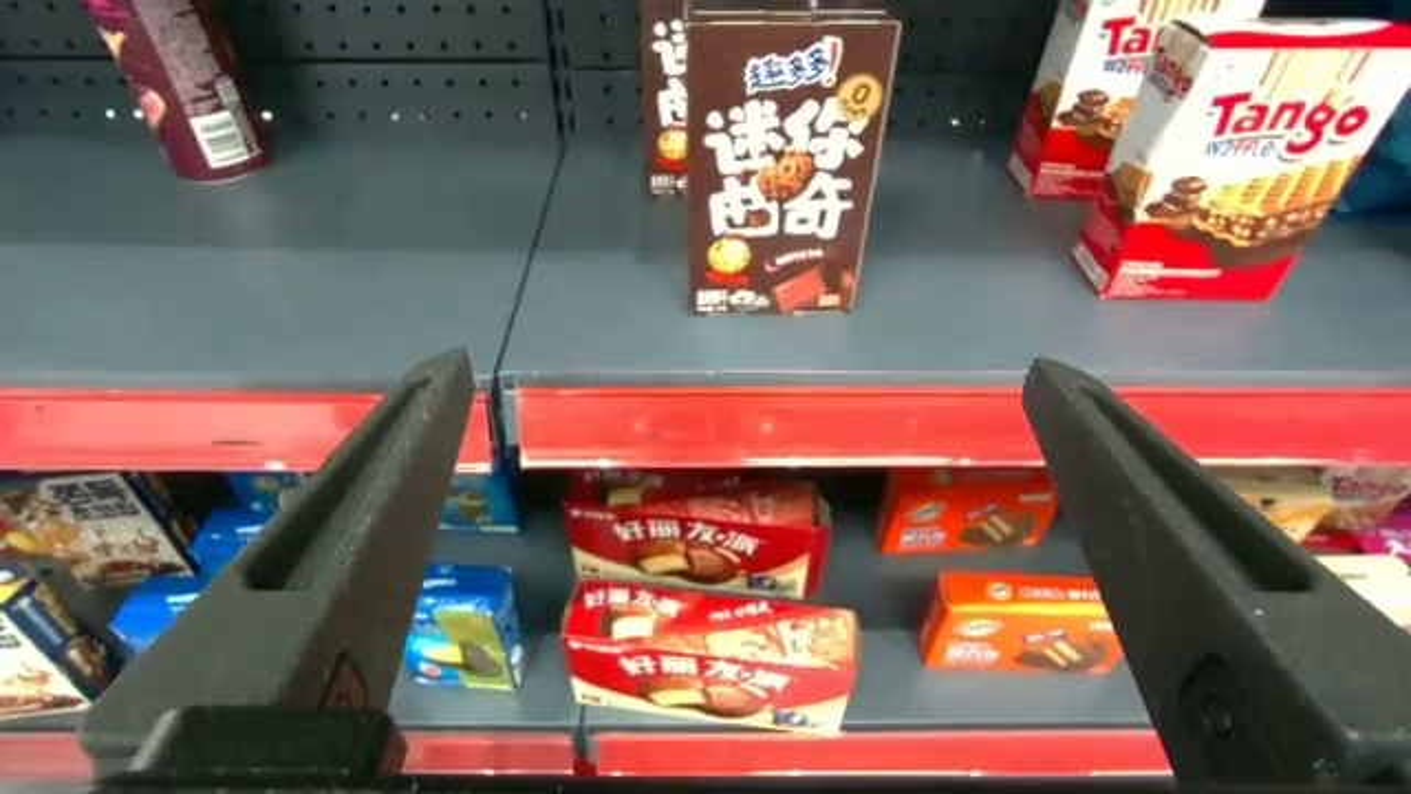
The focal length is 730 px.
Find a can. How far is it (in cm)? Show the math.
Location: (164, 36)
Edges: (136, 102), (229, 56)
Size in pixels = sqrt((229 - 136)**2 + (102 - 56)**2) = 104 px
Actual size ~ 6.7 cm
Distance = focal length * actual size / size in pixels = 730 * 6.7 / 104 = 47.0 cm
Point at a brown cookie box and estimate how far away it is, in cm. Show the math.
Location: (790, 58)
Edges: (691, 157), (878, 157)
Size in pixels = 878 - 691 = 187 px
Actual size ~ 9.7 cm
Distance = focal length * actual size / size in pixels = 730 * 9.7 / 187 = 37.9 cm
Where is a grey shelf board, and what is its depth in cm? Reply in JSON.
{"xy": [296, 276], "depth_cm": 43.9}
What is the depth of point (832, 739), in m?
0.638
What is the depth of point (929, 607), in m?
0.678
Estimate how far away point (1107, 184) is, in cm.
41.2
